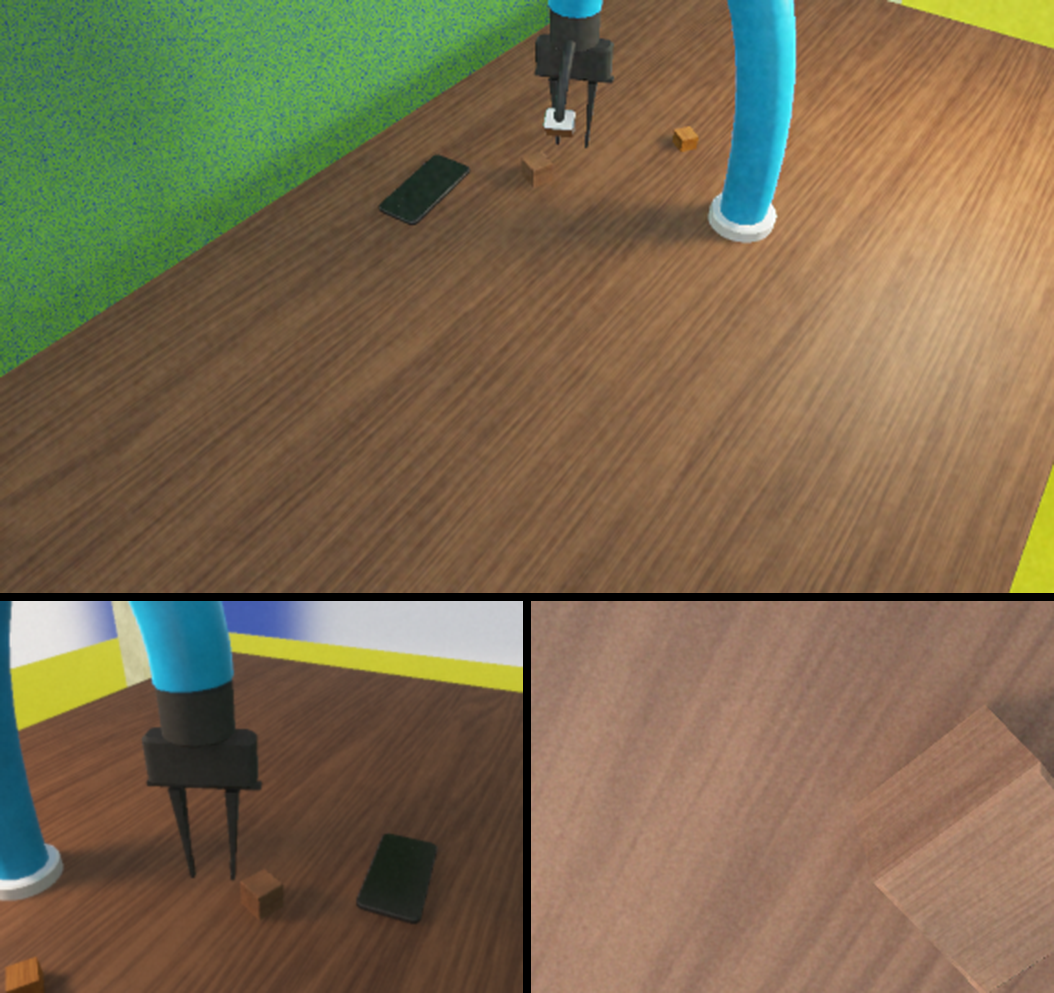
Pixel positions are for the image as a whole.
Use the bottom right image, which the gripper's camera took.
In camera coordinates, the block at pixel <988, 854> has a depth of 12.8cm.
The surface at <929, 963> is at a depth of 18.0cm.
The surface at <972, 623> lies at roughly 14.7cm from the camera.
